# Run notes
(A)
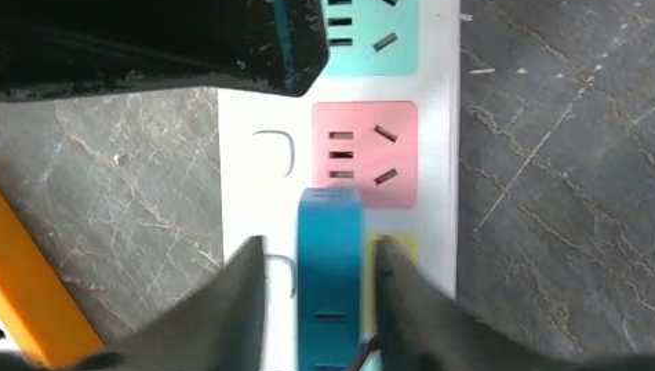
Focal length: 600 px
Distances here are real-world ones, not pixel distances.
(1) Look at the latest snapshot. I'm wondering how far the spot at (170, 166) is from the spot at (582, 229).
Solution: My estimate is 0.157 m.
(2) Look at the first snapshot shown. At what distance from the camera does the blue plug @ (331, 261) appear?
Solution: It's about 0.149 m away.
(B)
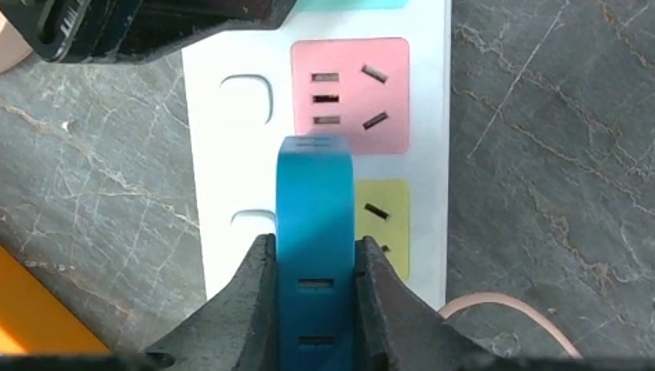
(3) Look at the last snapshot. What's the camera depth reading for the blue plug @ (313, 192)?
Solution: Estimated at 0.122 m.
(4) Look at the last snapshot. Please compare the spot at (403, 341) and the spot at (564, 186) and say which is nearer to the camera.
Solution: The spot at (403, 341) sits closer.
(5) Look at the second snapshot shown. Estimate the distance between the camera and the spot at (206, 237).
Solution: Its depth is about 0.190 m.
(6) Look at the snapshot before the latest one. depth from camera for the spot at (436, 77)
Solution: Depth: 0.182 m.
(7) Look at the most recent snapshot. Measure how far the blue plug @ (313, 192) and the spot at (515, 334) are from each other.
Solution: Roughly 0.139 m in a straight line.
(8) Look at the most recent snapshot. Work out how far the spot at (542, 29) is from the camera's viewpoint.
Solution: Depth: 0.193 m.
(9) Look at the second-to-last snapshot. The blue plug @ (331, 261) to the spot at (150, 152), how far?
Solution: Roughly 0.119 m in a straight line.
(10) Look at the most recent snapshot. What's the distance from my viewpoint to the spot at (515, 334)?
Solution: 0.226 m or so.
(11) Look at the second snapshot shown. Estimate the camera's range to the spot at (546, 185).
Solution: Depth: 0.208 m.
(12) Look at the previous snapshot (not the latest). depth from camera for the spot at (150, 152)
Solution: The depth is 0.239 m.
